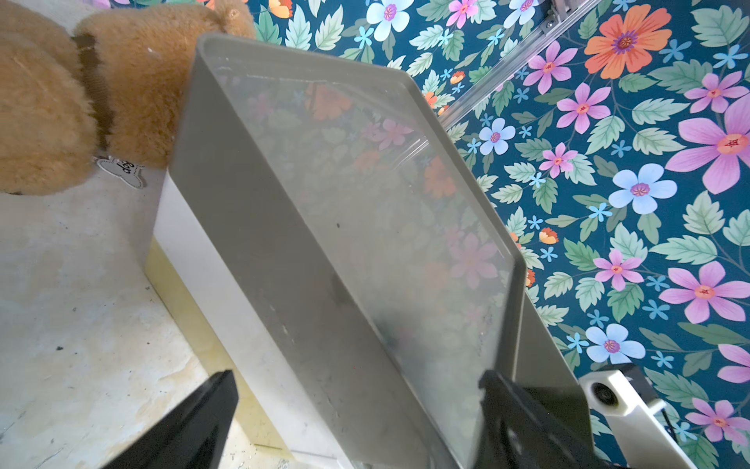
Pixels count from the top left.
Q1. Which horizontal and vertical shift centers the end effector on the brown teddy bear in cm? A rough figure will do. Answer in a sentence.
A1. Move 18 centimeters to the left and 9 centimeters up to align with the brown teddy bear.

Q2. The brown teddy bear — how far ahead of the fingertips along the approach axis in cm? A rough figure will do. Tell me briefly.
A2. Close to 11 centimeters.

